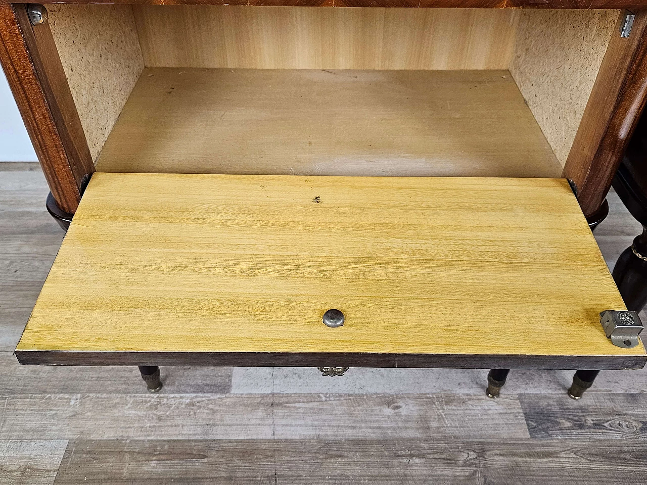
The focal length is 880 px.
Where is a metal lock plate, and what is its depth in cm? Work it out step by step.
Position in the image: (621, 327)
Edges: (601, 313), (639, 340)
Apparent span = √((639 - 601)² + (340 - 313)²) = 47 px
Real span ≈ 3.9 cm
Distance = focal length · real span / apparent span = 880 · 3.9 / 47 = 73.0 cm
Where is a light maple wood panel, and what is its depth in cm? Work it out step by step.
Position in the image: (328, 263)
Edges: (52, 268), (605, 268)
Apparent span = 605 - 52 = 553 px
Real span ≈ 49.9 cm
Distance = focal length · real span / apparent span = 880 · 49.9 / 553 = 79.4 cm
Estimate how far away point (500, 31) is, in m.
1.119
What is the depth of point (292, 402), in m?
1.032
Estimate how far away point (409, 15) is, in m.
1.110
